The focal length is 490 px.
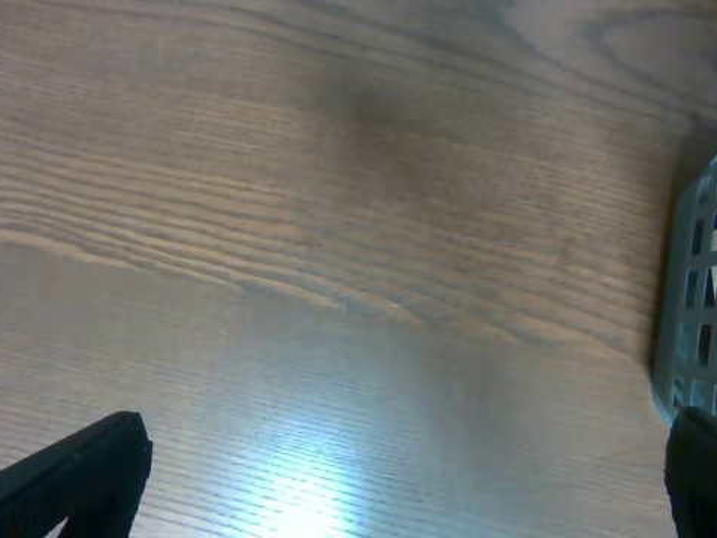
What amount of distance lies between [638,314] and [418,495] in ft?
0.709

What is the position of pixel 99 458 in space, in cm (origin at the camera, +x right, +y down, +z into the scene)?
(-4.2, 3.1, 8.0)

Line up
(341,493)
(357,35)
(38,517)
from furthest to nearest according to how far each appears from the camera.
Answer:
(357,35)
(341,493)
(38,517)

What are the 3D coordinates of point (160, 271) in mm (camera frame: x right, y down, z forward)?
(-149, 2, 370)

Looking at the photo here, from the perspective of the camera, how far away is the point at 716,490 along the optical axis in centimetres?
7.2

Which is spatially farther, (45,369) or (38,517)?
(45,369)

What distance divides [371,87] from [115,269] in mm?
241

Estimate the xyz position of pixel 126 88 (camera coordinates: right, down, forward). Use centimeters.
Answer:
(-18.1, -14.1, 38.4)

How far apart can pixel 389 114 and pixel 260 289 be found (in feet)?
0.551

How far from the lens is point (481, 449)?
1.170ft

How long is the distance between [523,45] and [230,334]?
32.3 centimetres

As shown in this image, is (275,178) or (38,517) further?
(275,178)

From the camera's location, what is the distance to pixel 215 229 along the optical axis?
373 mm

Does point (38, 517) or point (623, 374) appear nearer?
point (38, 517)

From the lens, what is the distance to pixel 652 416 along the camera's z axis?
357 mm

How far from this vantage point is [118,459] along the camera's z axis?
8.5 centimetres

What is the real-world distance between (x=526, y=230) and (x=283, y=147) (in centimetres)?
19.9

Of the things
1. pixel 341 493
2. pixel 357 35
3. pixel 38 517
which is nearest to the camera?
pixel 38 517

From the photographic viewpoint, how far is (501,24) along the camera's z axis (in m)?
0.386

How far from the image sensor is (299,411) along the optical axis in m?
0.360

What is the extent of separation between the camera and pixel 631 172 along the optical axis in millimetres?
374

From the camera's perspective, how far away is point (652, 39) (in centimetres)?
38.4

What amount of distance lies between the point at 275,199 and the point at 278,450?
187mm
